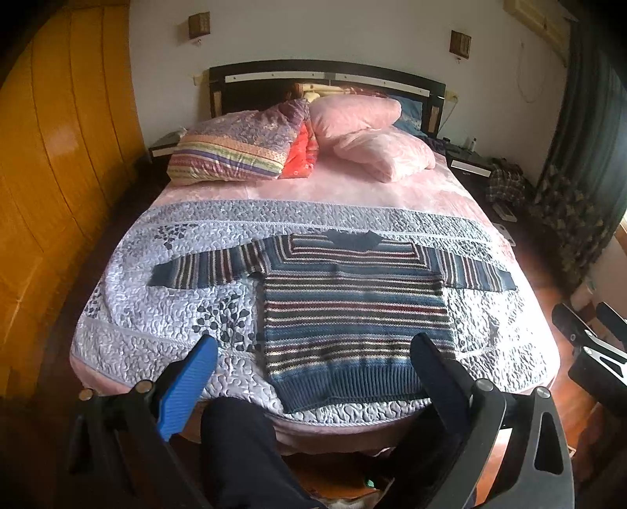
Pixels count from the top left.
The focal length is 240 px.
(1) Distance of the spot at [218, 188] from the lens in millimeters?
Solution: Estimated at 1038 mm.
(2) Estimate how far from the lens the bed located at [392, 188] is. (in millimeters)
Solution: About 1098 mm from the camera.
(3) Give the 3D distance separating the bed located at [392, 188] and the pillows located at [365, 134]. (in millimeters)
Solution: 372 mm
